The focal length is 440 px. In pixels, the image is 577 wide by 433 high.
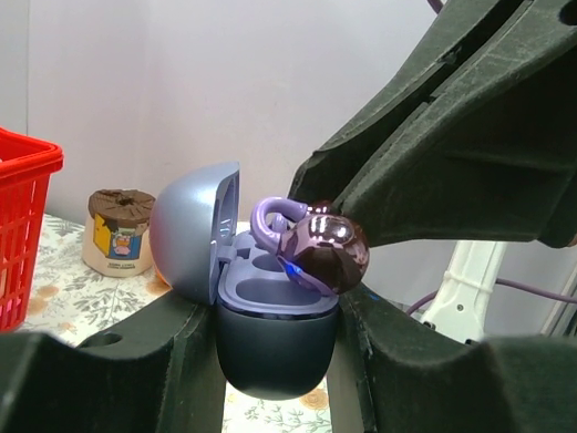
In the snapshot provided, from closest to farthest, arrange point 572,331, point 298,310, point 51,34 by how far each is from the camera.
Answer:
point 298,310 < point 572,331 < point 51,34

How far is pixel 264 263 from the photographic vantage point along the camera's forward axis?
4.04 inches

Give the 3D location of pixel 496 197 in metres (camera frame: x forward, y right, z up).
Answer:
(0.128, 0.061, 0.006)

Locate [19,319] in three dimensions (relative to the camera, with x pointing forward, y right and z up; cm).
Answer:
(54.2, -34.1, -13.0)

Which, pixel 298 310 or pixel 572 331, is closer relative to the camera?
pixel 298 310

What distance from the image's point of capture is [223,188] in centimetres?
9.9

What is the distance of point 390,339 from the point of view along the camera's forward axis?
7.7 cm

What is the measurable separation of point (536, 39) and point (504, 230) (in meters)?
0.054

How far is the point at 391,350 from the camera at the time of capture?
0.070 m

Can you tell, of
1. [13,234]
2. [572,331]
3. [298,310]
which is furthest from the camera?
[572,331]

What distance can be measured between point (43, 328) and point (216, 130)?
16.10 inches

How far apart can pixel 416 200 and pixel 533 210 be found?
47 millimetres

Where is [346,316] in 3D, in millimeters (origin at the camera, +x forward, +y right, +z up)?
(94, 12, -21)

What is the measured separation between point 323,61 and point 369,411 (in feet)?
2.230

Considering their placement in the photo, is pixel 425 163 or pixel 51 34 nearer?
pixel 425 163

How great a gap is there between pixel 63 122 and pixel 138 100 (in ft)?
0.567

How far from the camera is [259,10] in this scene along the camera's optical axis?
2.235 ft

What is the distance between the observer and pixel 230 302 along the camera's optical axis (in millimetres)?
90

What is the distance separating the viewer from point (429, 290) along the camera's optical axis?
2.599ft

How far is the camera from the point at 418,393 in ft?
0.155

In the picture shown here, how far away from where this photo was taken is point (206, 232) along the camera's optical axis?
0.087 m

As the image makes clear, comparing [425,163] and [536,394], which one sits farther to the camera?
[425,163]

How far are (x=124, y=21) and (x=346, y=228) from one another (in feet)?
2.556
